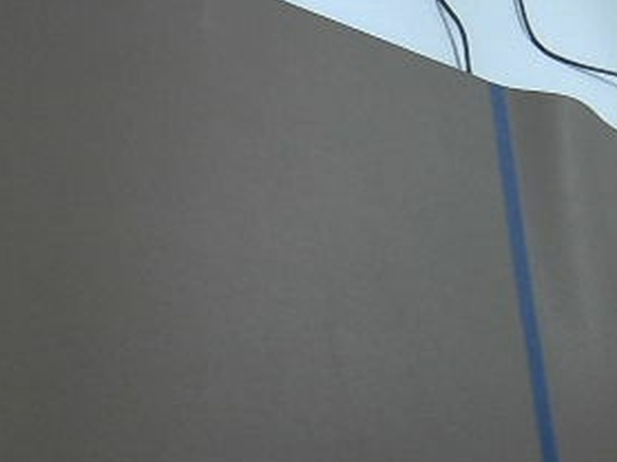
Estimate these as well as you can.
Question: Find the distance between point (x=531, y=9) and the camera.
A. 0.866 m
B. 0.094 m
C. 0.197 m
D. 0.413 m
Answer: A

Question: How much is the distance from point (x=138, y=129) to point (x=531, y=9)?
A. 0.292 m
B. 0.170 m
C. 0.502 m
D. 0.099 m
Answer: C

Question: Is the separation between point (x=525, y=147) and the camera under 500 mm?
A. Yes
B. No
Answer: B

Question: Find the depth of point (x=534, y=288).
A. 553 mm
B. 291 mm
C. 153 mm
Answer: A

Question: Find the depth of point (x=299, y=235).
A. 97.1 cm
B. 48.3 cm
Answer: B

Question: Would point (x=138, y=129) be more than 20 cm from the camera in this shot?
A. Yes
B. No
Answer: A

